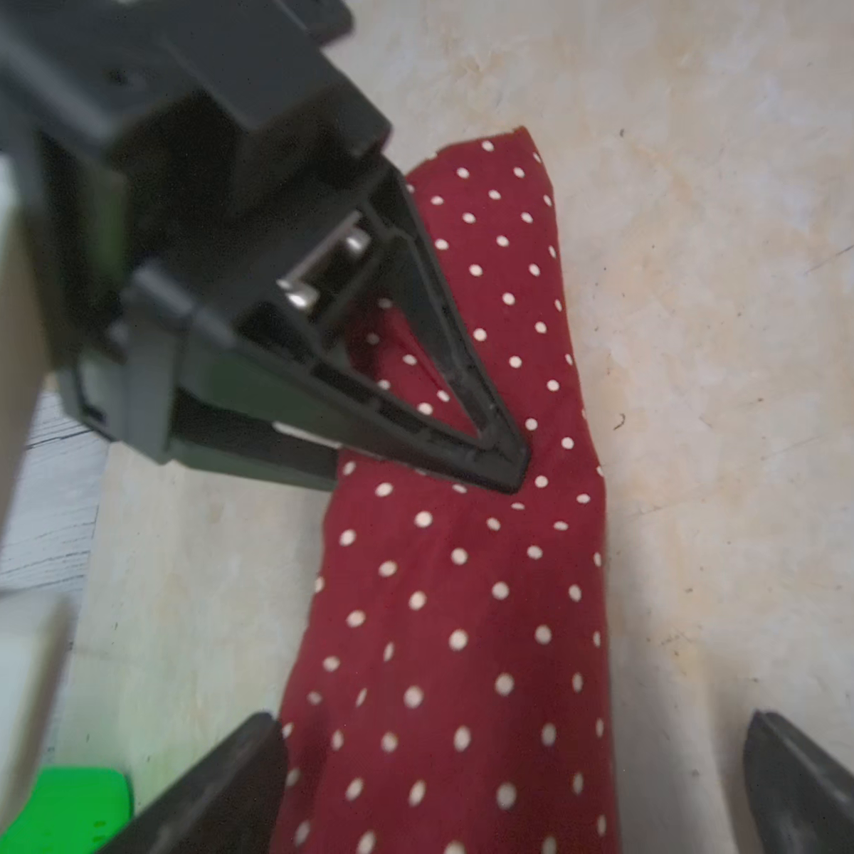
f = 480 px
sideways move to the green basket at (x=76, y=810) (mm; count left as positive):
224
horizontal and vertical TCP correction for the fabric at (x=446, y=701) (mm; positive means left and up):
9, 6
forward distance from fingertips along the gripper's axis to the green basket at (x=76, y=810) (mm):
81
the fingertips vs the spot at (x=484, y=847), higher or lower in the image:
higher
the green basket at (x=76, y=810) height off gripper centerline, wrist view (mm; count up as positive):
-191
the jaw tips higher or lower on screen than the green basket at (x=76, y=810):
higher
